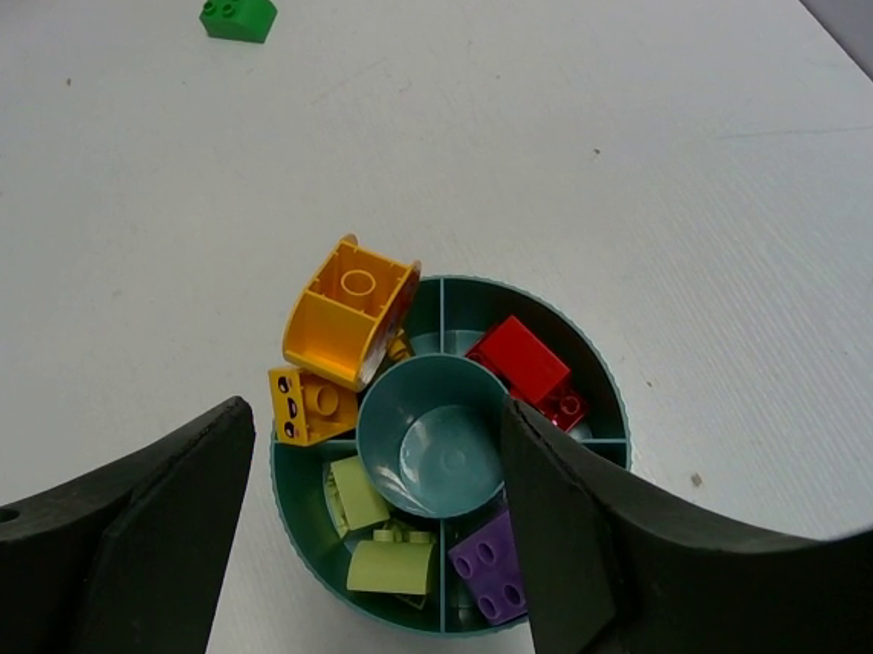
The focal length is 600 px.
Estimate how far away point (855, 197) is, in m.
0.35
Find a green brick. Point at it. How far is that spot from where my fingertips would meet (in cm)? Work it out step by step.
Where the fingertips would meet: pixel (375, 413), depth ≈ 14.9 cm
Green brick: pixel (236, 12), depth ≈ 44.0 cm
Forward = object depth - fingertip depth = 44.0 - 14.9 = 29.1 cm
Right of the fingertips ≈ -11.6 cm
Down from the fingertips ≈ -26.4 cm
Straight-line distance = √(forward² + right² + down²) = √(29.1² + (-11.6)² + (-26.4)²) = 41.0 cm
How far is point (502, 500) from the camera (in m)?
0.22
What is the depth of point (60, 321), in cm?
40.7
